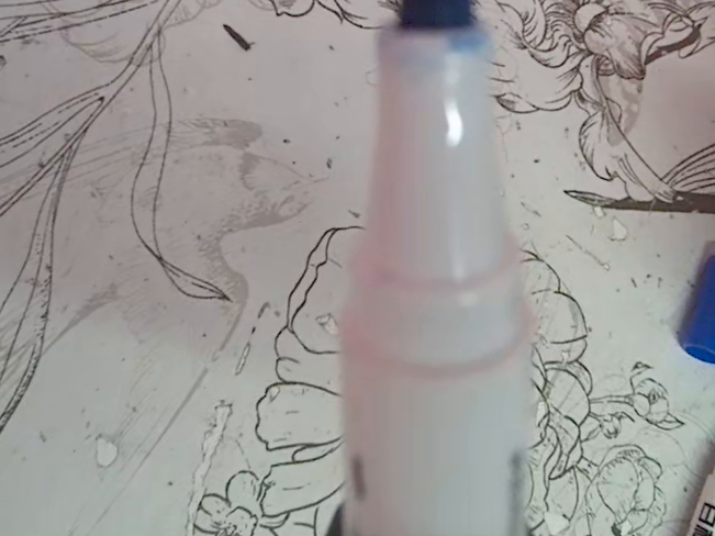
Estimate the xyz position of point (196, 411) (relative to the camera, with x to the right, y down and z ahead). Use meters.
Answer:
(-0.043, 0.035, 0.221)

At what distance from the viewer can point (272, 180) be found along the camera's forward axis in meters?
0.231

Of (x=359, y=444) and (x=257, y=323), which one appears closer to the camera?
(x=359, y=444)

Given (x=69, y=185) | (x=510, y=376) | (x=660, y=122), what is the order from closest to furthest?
(x=510, y=376) → (x=69, y=185) → (x=660, y=122)

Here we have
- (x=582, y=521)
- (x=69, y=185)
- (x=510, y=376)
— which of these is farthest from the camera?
(x=582, y=521)

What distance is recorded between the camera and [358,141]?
0.239m

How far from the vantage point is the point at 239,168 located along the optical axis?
0.752 ft

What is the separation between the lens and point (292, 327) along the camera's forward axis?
0.229 metres

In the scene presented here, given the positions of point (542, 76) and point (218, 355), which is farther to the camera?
point (542, 76)

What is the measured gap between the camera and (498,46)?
0.254 meters

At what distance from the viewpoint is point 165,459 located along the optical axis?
0.218m

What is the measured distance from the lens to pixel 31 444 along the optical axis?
8.30 inches

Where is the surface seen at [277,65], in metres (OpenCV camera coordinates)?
(-0.026, -0.062, 0.235)

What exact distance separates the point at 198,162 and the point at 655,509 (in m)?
0.181

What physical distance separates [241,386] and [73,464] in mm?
45

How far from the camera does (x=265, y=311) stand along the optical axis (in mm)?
228

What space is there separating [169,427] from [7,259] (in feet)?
0.200

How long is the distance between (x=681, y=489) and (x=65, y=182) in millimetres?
216

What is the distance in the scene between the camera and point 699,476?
25.9cm

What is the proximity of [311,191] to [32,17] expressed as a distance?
9.4 centimetres

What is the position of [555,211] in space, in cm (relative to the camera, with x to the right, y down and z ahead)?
(6.9, -1.9, 25.4)

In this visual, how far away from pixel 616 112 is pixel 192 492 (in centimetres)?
18.4

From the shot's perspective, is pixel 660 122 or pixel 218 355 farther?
pixel 660 122
